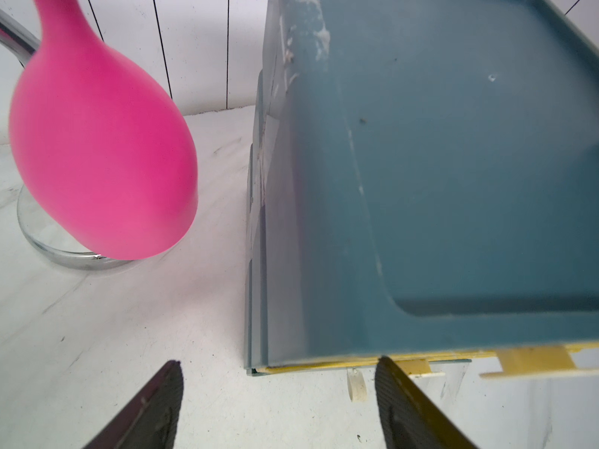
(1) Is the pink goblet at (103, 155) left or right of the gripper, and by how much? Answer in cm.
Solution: 5.9 to the left
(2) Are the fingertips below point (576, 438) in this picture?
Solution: No
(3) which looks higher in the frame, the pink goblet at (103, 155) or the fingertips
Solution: The pink goblet at (103, 155)
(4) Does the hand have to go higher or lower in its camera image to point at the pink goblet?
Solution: up
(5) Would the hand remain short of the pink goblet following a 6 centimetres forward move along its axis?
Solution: No
